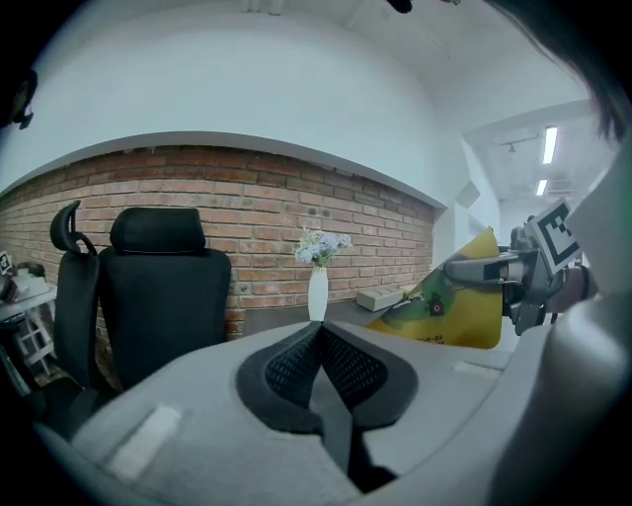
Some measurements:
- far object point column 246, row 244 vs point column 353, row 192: point column 353, row 192
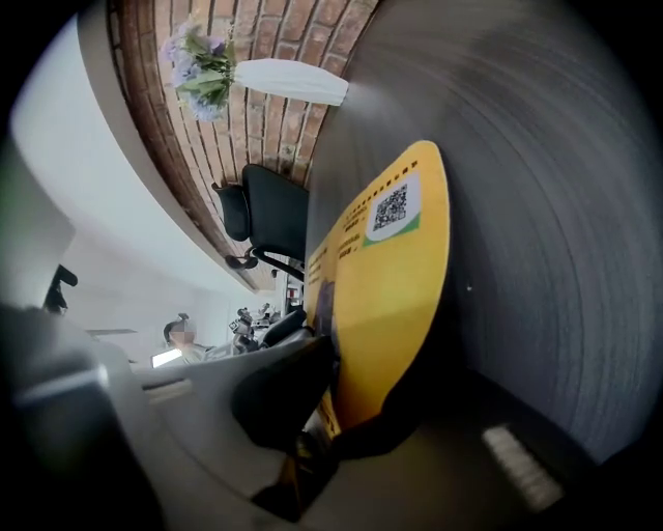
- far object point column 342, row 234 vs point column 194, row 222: point column 194, row 222
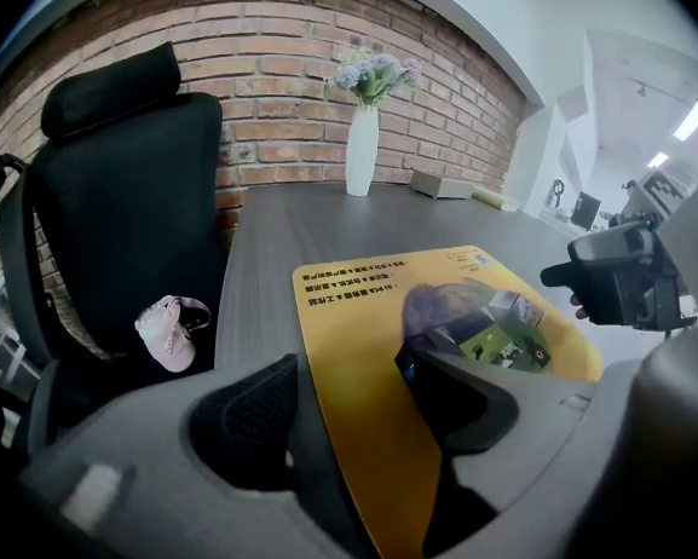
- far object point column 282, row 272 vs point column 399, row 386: point column 282, row 272
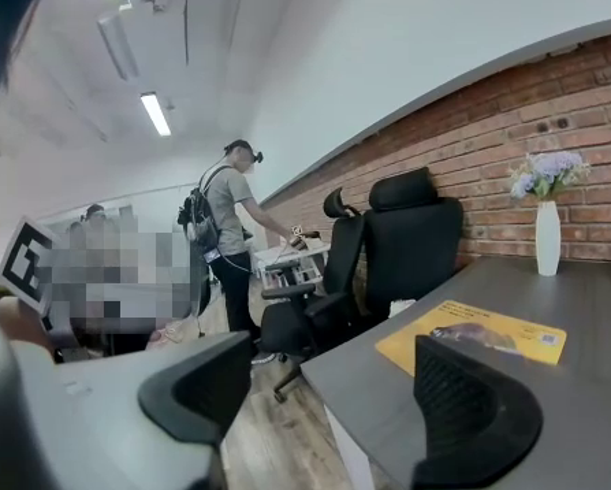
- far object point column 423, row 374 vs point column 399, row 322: point column 399, row 322
